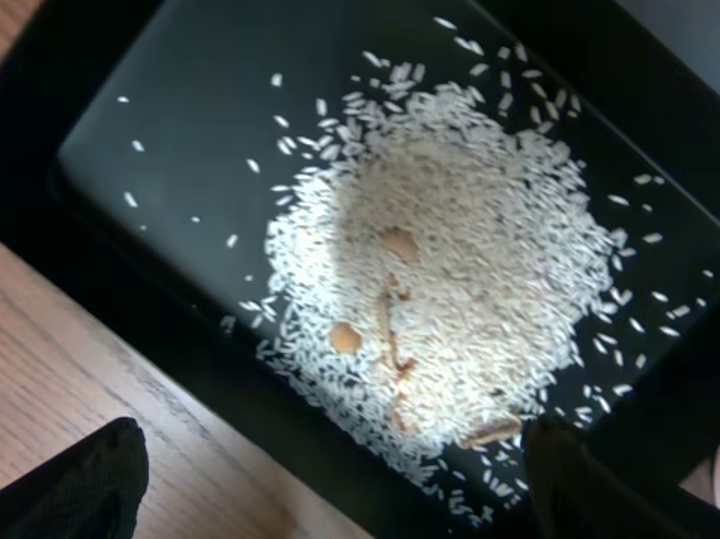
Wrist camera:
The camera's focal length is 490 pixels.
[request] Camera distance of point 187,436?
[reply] 0.216 m, roughly.
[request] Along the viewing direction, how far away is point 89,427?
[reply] The depth is 0.214 m.
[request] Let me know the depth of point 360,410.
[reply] About 0.211 m.
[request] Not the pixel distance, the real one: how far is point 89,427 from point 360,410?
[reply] About 0.123 m apart.
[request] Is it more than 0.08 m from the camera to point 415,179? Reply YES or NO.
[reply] YES
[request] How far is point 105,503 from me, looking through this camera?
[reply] That's 0.077 m.
